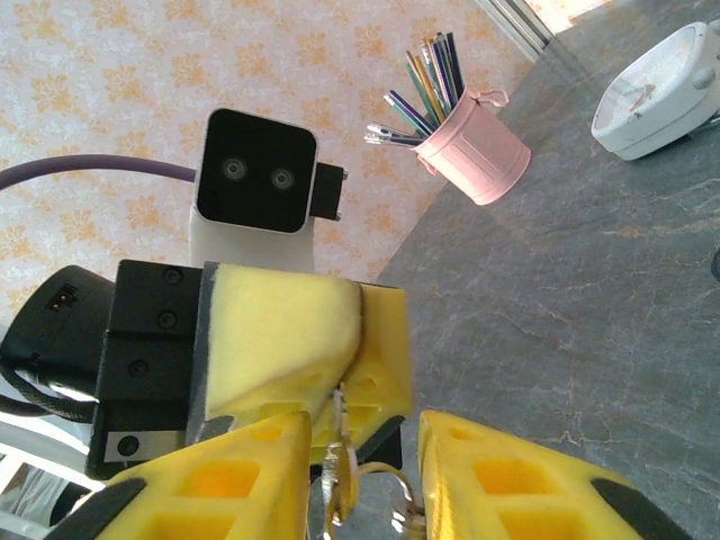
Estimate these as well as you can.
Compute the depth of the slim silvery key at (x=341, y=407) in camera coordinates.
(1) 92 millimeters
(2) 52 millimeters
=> 1
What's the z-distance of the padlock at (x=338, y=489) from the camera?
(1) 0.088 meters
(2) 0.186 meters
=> 1
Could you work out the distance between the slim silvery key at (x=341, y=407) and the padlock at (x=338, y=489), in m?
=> 0.016 meters
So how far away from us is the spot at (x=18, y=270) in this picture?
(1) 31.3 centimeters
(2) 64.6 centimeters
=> 2
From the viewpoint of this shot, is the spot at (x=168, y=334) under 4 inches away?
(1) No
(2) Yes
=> 1
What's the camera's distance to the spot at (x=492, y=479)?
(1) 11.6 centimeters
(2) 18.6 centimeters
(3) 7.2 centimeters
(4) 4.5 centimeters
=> 3
